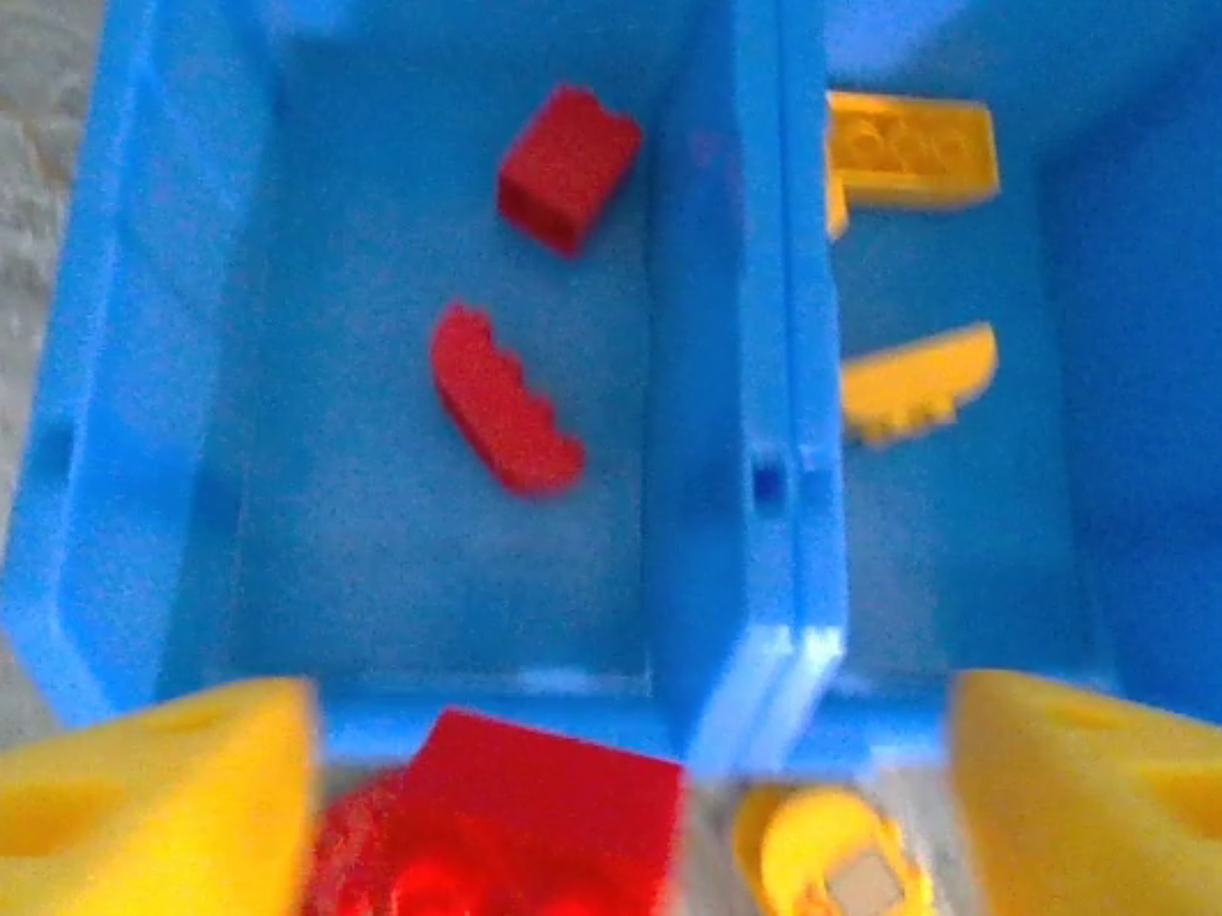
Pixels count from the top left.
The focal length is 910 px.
The physical width of the small red plastic brick at [574, 150] comes out to 0.03 meters.
To grasp the red lego at [502, 420], the gripper must open about 0.02 meters.
End to end, the red lego at [502, 420] spans about 0.06 meters.
